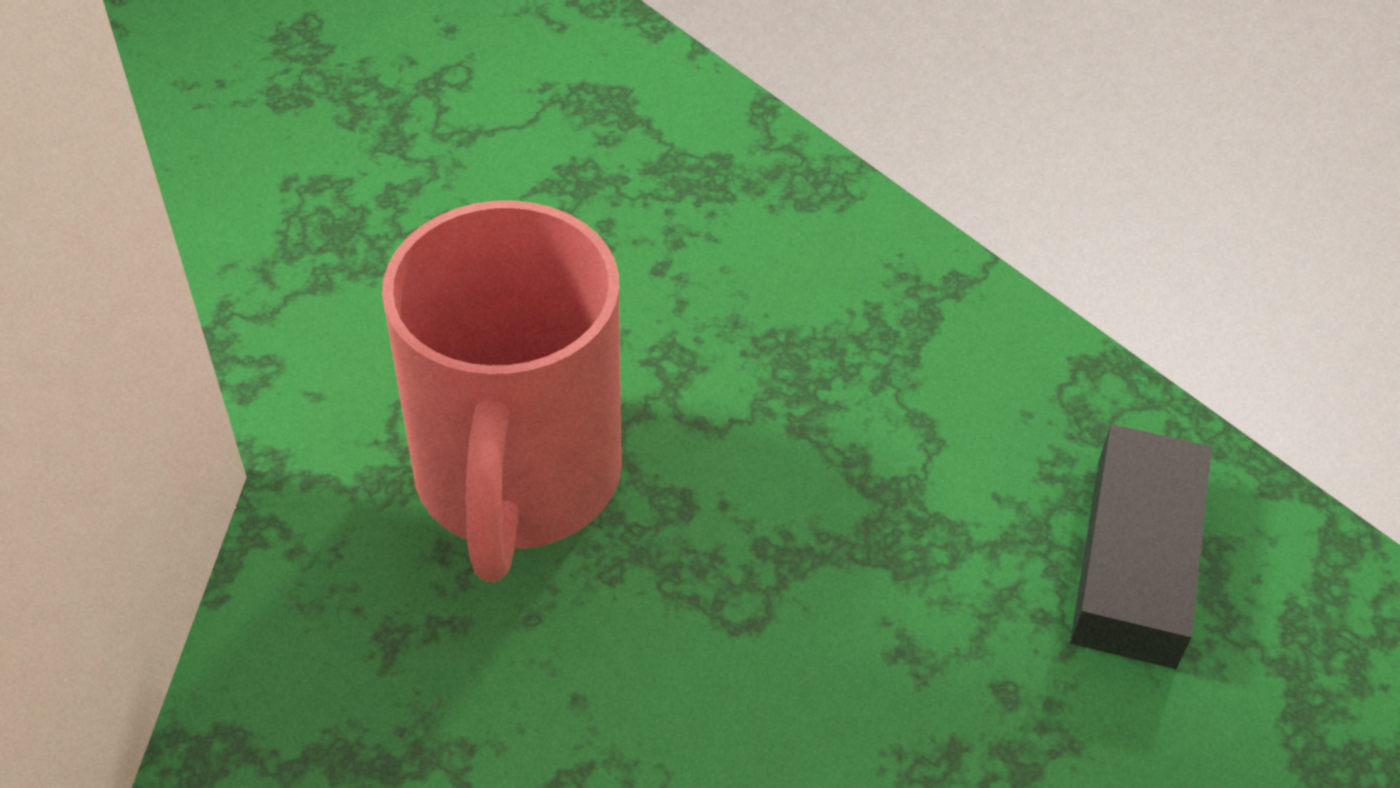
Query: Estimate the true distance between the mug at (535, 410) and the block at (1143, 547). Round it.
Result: 0.19 m
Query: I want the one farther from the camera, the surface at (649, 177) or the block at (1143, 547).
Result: The surface at (649, 177)
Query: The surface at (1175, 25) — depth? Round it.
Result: 2.18 m
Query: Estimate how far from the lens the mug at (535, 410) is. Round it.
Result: 0.50 m
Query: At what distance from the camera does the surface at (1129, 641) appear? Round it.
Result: 0.52 m
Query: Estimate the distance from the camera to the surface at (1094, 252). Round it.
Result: 1.93 m
